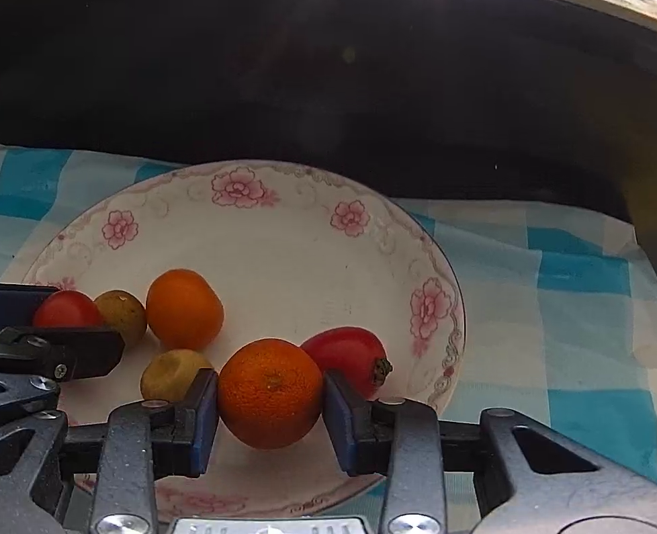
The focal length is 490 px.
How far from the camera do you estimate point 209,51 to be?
233mm

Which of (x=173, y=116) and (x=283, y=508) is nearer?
(x=283, y=508)

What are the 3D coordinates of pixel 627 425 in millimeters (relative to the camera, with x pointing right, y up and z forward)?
(132, -68, 181)

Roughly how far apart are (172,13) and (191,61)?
29mm

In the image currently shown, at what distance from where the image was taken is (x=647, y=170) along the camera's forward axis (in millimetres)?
238

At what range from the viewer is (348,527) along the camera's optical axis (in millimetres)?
59

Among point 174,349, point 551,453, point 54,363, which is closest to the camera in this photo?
point 551,453

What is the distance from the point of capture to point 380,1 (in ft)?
0.659

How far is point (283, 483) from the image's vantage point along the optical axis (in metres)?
0.150

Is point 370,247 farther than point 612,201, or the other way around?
point 612,201

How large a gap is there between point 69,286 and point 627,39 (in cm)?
28.2

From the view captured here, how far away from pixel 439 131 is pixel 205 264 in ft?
0.448

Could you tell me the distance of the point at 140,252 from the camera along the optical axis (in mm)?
230

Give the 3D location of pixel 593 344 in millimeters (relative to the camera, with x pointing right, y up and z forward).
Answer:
(126, -36, 211)

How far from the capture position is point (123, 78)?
0.251 metres

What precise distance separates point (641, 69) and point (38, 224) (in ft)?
1.114

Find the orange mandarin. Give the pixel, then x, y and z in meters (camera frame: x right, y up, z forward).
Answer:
(271, 391), at (-0.015, -0.033, 0.127)

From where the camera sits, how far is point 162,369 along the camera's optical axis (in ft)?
0.552
